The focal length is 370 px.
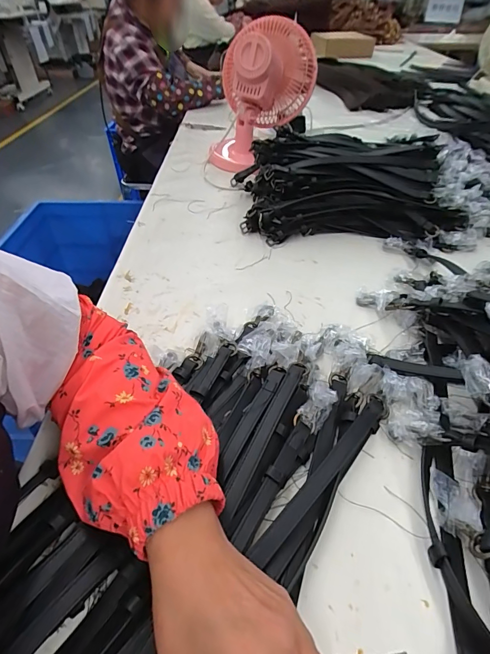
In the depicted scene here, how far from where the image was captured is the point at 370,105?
1188mm

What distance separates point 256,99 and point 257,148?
6.32 inches

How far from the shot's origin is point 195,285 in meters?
0.537

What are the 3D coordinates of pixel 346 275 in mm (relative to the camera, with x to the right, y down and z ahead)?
(156, -79, 569)

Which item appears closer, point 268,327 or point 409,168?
point 268,327

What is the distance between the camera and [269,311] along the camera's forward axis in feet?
1.594

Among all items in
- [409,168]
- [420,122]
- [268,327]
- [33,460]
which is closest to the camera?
[33,460]

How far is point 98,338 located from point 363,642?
307 millimetres

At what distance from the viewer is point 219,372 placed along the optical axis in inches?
15.94

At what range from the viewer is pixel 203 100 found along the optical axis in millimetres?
1080

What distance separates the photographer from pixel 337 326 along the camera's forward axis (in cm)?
45.9

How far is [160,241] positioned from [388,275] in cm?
36.3

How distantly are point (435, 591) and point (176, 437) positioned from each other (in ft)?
0.734

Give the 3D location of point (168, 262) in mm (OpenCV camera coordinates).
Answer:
(-118, -99, 574)

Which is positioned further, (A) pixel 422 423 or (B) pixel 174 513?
(A) pixel 422 423

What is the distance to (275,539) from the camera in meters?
0.289

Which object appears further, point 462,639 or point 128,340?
point 128,340

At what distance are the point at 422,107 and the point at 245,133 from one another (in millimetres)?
847

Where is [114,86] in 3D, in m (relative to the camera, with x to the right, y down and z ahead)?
(-0.390, -0.719, 1.113)

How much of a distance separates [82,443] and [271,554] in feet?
0.557

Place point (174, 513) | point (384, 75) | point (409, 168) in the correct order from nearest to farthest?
1. point (174, 513)
2. point (409, 168)
3. point (384, 75)

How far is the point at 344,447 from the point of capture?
33.4cm

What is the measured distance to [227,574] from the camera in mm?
232
